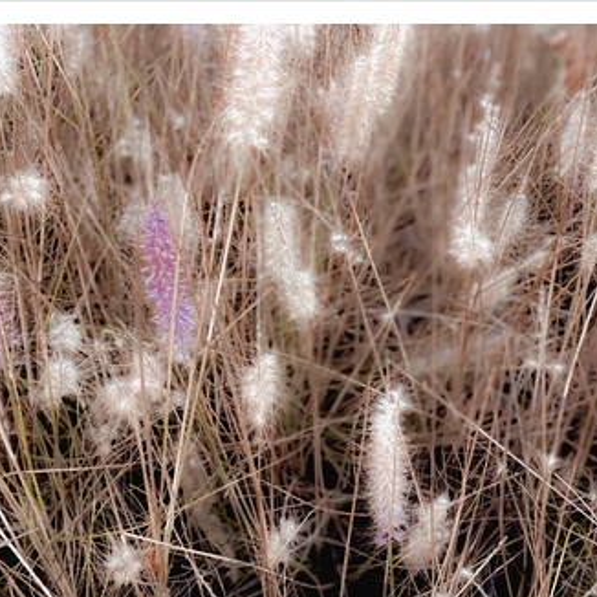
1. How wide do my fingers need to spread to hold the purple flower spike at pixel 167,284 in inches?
About 1.1 inches, judging by the image.
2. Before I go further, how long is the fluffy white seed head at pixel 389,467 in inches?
About 4.2 inches, I think.
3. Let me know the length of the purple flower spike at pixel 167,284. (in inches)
4.6 inches.
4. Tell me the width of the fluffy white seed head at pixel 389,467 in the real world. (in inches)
It's about 1.2 inches across.
